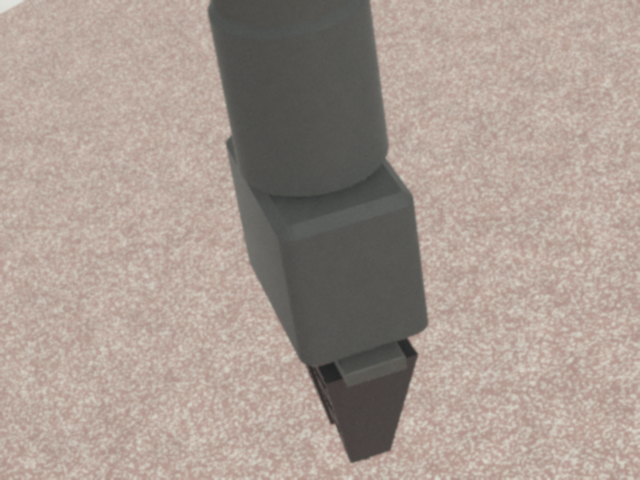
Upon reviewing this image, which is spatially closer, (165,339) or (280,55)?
(280,55)

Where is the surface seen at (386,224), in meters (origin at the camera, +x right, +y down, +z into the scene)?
(0.022, -0.005, 0.526)

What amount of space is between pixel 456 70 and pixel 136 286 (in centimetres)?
87.3

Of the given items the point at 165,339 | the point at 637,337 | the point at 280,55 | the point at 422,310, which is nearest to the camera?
the point at 280,55

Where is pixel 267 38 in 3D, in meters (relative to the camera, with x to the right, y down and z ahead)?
(-0.016, -0.063, 0.492)

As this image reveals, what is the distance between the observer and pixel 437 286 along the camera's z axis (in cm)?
261.9

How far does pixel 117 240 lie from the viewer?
3085 mm

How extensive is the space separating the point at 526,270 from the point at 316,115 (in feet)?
6.914

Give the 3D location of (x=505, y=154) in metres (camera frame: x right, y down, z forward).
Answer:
(0.347, -0.160, 2.946)

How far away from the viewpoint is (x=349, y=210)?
1.713 feet

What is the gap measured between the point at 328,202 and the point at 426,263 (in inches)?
85.55

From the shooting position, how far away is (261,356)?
8.484 feet

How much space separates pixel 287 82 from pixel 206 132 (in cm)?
292.0

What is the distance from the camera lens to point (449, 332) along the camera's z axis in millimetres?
2494

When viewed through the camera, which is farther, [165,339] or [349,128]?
[165,339]

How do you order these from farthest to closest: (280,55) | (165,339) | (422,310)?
(165,339) → (422,310) → (280,55)

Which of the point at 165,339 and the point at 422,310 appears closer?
the point at 422,310

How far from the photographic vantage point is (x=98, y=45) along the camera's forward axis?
13.297ft

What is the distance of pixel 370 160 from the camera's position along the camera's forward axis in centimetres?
52.9

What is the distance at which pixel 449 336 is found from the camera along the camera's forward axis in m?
2.485

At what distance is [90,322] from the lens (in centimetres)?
283.9

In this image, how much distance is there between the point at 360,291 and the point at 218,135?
2857mm

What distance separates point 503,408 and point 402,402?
5.672ft
